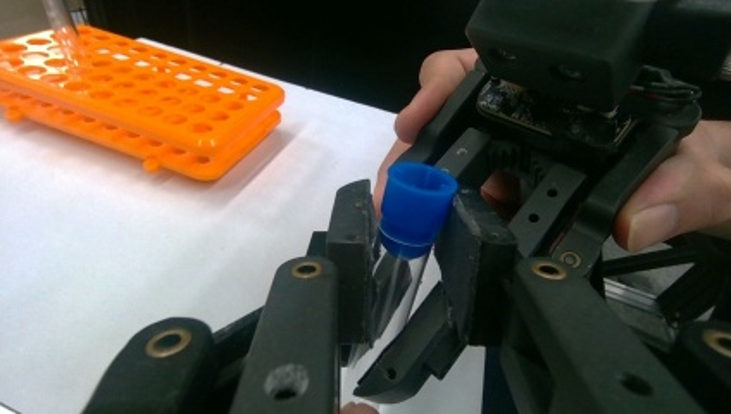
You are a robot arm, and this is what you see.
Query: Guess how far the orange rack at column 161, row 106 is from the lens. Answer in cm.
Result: About 29.9 cm.
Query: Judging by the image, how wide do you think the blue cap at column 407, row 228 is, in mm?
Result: About 15 mm.
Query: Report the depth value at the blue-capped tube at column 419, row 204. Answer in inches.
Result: About 3.3 in.
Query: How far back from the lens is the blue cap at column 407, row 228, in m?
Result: About 0.088 m.
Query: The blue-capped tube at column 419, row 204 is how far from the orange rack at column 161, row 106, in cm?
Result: About 28.9 cm.
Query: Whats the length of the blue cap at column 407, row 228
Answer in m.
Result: About 0.024 m.
